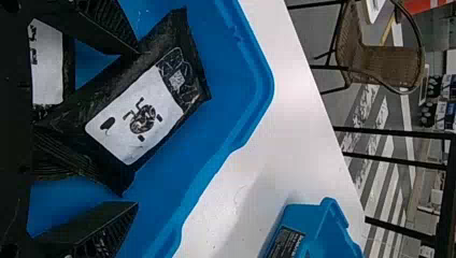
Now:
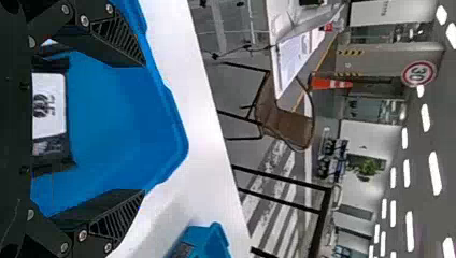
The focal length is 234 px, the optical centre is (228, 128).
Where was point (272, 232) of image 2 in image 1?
[371, 194]
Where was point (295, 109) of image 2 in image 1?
[381, 48]
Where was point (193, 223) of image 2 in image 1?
[291, 199]
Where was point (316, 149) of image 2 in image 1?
[415, 93]
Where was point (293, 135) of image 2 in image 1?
[392, 74]
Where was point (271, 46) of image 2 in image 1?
out of view
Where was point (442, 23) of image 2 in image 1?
out of view
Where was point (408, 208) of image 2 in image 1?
out of view
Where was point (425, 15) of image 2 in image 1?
out of view
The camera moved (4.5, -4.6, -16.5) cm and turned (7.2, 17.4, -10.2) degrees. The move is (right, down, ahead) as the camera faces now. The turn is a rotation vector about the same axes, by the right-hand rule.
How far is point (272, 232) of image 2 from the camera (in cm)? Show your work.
Match in image 1: (371, 194)
Lens distortion: small
Without the rotation = (371, 194) rotated by (-7.2, -17.4, 10.2) degrees = (276, 234)
Parallax in x = 276 - 272 = 4 px, too small to triangulate
Estimated depth ≈ 394.7 cm
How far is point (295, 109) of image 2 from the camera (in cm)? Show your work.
Match in image 1: (381, 48)
Lens distortion: small
Without the rotation = (381, 48) rotated by (-7.2, -17.4, 10.2) degrees = (299, 106)
Parallax in x = 299 - 295 = 4 px, too small to triangulate
Estimated depth ≈ 424.6 cm
